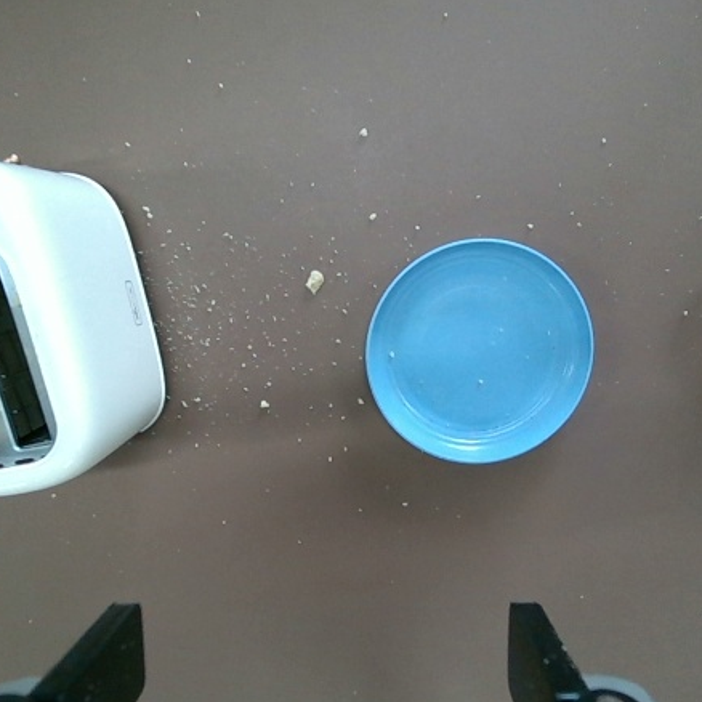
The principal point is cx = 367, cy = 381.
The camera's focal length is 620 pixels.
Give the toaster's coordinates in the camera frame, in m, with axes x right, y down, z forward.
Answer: [-0.215, -0.083, 0.389]
